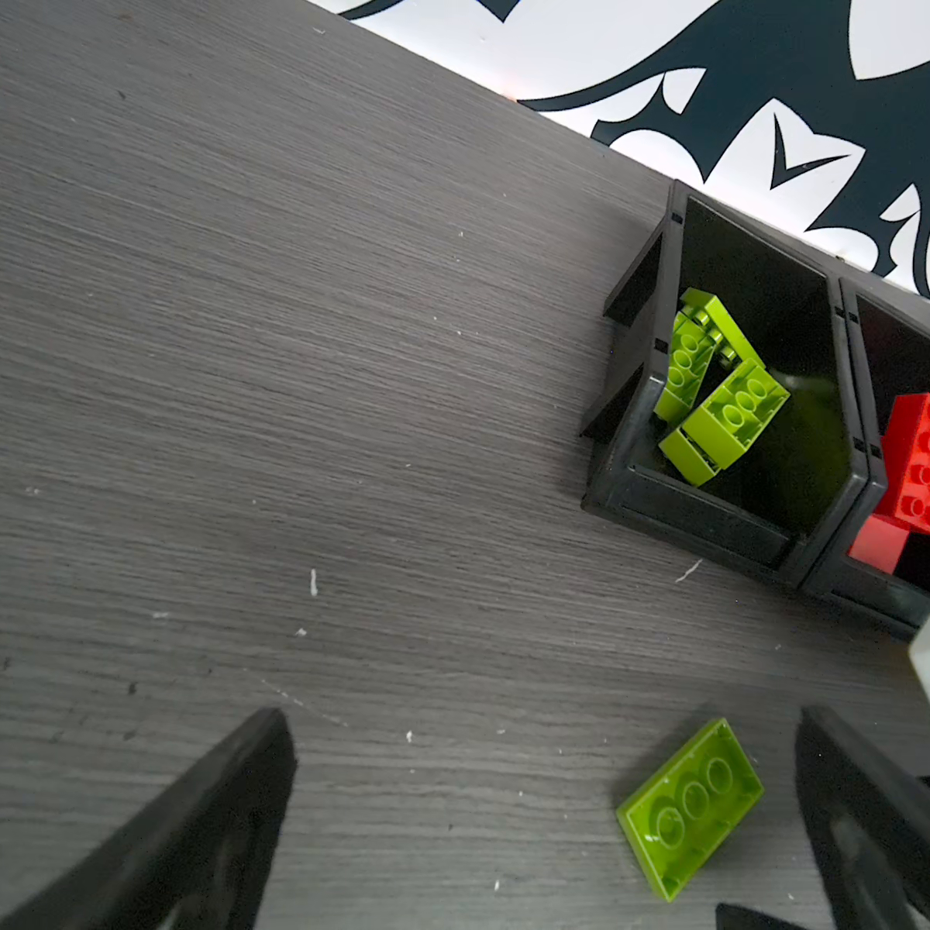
Edge to edge, how wide is the green lego at pixel (x=686, y=808)? Answer: approx. 3.8 centimeters
What size is the green lego at pixel (x=686, y=808) along its longest edge? Answer: approx. 6.7 centimeters
From where this photo was taken, how far away is the red studded plastic brick at pixel (x=929, y=428)? Answer: approx. 27.1 centimeters
